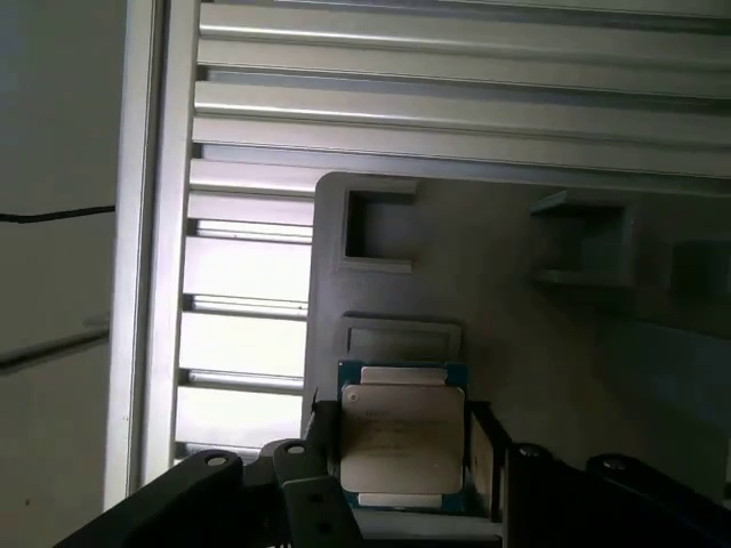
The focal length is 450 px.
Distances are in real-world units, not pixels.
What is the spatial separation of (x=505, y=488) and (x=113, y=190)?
1.19 metres

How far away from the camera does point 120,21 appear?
3.437 feet

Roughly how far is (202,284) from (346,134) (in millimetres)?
108

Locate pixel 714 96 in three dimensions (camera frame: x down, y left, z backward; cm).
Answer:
(-9.3, -17.6, -22.6)

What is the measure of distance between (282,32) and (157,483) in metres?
0.22

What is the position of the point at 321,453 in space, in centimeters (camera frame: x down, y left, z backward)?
(4.6, 1.2, -12.0)

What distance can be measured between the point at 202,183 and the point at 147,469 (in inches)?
6.12

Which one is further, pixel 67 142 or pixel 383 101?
pixel 67 142

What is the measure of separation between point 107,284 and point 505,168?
42.97 inches

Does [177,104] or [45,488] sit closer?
[177,104]

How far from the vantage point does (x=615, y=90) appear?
22.8 centimetres

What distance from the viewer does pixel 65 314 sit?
1.08 meters

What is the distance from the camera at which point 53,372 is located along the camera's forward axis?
42.37 inches

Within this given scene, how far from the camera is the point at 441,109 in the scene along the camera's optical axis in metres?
0.23

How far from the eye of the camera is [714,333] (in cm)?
22.6

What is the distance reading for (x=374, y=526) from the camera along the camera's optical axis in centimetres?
22.9

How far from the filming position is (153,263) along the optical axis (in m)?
0.24

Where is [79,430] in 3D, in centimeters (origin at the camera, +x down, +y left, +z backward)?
(36.6, 69.4, -107.8)

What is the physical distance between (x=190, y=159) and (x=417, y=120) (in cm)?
11.9

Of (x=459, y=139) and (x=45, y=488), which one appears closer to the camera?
(x=459, y=139)

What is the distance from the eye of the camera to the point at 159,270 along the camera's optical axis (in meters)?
0.23
